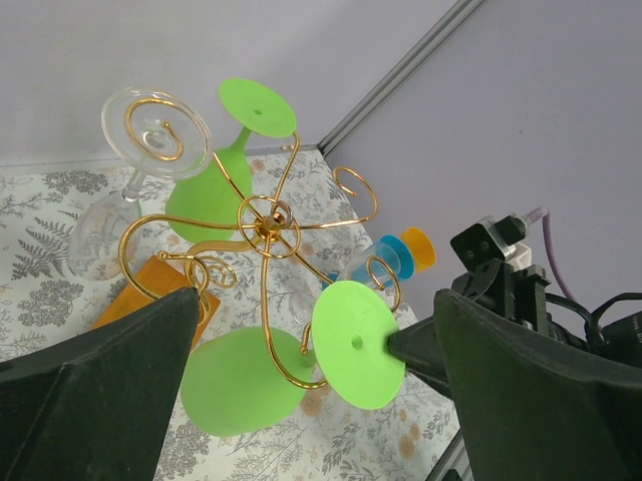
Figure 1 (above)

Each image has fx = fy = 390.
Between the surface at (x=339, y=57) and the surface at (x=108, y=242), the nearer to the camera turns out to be the surface at (x=108, y=242).
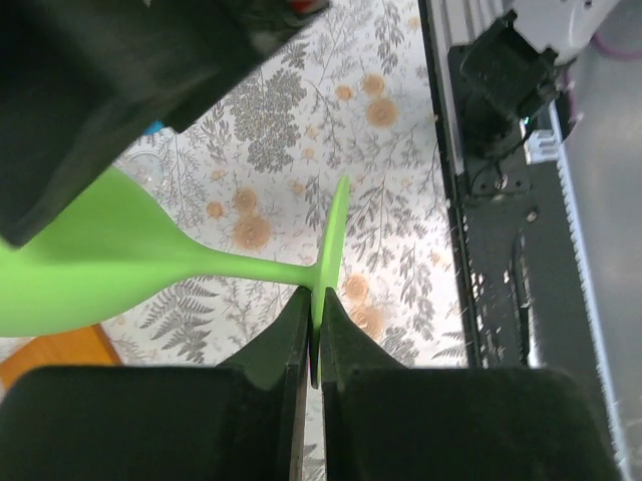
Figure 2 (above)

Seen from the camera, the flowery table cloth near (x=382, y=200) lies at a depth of 18.5 in.
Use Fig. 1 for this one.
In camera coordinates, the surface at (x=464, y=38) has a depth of 29.6 in.
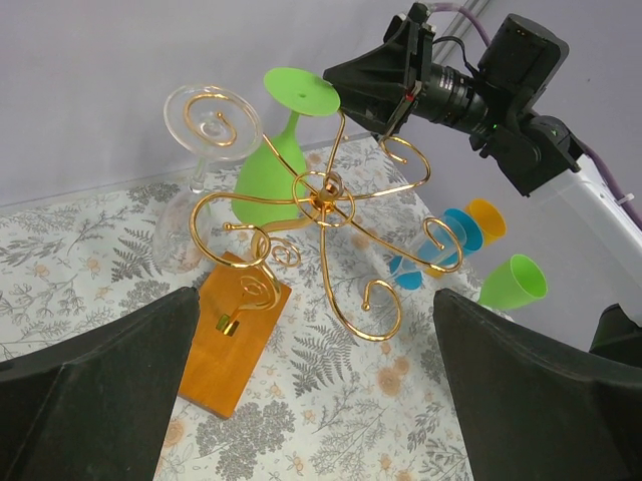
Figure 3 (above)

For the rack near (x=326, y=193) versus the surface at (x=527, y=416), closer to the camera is the surface at (x=527, y=416).
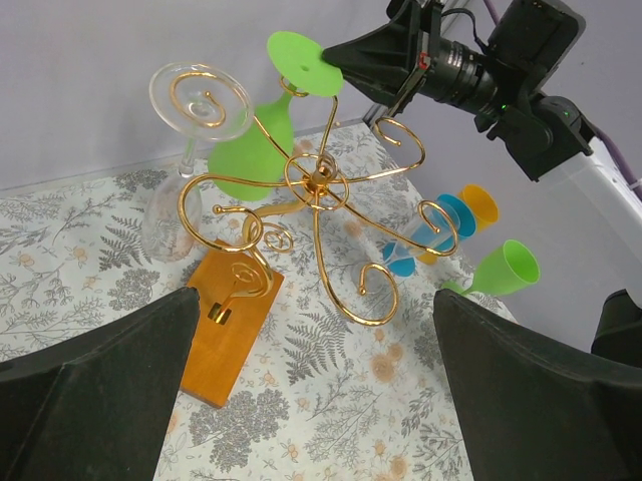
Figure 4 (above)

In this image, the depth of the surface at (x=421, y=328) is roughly 27.9 in.
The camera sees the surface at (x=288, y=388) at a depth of 21.5 in.
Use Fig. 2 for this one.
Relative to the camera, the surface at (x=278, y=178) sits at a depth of 19.1 in.
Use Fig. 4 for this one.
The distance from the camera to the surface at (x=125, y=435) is 3.7 in.
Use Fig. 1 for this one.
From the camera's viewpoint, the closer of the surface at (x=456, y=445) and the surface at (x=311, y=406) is the surface at (x=311, y=406).
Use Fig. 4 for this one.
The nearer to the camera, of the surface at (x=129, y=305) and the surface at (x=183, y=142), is the surface at (x=129, y=305).
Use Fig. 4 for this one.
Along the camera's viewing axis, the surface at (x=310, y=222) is 28.1 in out.
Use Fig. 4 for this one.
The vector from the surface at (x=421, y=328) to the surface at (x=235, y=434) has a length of 14.8 in.
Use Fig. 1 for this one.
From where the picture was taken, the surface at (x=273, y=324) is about 25.7 in away.
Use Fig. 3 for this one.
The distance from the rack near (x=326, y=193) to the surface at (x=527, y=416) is 9.7 in.
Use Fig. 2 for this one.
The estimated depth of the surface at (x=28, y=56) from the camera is 2.4 in.
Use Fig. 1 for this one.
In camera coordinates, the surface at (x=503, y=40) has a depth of 28.0 in.
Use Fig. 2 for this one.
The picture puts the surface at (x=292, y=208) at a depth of 18.7 in.
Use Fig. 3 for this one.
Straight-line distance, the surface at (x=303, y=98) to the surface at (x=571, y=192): 11.1 in.
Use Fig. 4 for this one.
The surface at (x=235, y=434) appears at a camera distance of 19.1 in.
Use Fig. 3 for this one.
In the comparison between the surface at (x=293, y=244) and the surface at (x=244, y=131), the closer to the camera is the surface at (x=244, y=131).
